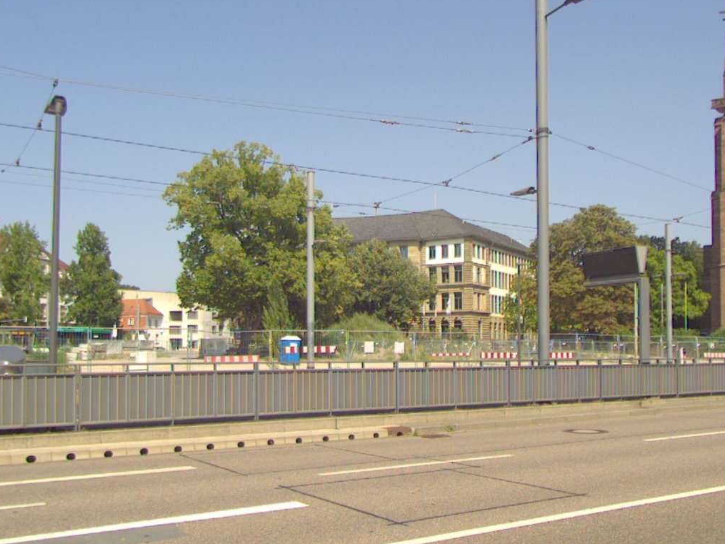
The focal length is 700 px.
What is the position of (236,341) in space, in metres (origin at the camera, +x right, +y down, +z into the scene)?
(-13.12, 6.86, 71.75)

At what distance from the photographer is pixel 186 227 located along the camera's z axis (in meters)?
70.1

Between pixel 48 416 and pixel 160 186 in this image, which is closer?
pixel 48 416

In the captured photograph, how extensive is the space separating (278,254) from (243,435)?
57.7 m

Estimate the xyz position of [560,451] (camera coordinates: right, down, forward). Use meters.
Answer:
(2.63, 2.31, 9.40)

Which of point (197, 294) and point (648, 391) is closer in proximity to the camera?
point (648, 391)

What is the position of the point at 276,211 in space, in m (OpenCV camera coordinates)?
(-8.53, -5.56, 68.73)

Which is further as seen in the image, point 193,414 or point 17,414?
point 193,414

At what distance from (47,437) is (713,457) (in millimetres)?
8682

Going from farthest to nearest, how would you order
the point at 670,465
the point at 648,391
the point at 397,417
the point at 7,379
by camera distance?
the point at 648,391
the point at 397,417
the point at 7,379
the point at 670,465

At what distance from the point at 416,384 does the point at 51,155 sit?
24.2 ft

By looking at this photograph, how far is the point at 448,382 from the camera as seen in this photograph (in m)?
13.8

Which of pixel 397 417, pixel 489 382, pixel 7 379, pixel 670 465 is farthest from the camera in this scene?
pixel 489 382

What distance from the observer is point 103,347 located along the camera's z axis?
74.6m

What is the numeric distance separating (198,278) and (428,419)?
185 feet

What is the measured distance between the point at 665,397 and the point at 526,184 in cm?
615

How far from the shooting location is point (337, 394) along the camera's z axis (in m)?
12.4

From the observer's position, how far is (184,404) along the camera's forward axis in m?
10.8

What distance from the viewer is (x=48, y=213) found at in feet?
32.9

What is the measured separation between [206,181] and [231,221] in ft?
18.4

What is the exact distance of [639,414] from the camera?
1484 cm

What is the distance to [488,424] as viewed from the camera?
42.9ft

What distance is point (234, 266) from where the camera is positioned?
216 feet
